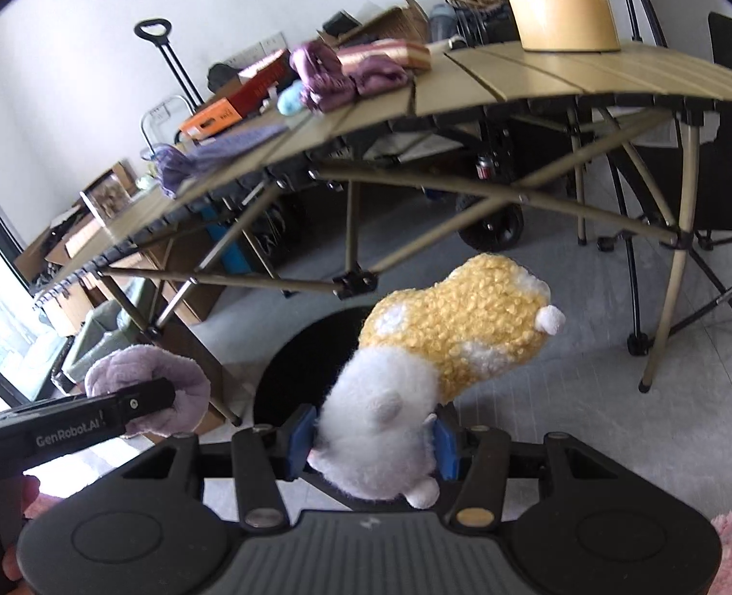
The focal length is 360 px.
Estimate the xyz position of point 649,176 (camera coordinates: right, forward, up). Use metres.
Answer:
(0.353, 0.329, 0.162)

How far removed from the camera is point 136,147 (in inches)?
52.44

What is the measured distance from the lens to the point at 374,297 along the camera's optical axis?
0.895 metres

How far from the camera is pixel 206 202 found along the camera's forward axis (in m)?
0.269

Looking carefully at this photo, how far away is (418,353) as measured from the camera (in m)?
0.139

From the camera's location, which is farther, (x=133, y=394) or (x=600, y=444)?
(x=600, y=444)

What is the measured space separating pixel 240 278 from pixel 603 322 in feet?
2.105

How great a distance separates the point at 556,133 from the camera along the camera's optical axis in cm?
71.8

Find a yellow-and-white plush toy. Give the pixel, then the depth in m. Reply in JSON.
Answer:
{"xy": [448, 337], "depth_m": 0.137}

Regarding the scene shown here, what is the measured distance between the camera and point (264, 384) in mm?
409

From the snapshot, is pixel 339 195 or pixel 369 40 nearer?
pixel 369 40

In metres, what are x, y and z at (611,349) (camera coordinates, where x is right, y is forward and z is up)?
(0.448, 0.542, -0.086)

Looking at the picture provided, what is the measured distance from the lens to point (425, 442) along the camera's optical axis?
4.59 inches

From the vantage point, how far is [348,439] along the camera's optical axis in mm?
114

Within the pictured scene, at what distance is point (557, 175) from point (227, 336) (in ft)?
3.138

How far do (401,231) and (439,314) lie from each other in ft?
3.169

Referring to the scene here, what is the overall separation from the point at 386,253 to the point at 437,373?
35.59 inches

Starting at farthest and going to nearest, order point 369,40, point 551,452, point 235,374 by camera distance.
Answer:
point 235,374, point 369,40, point 551,452
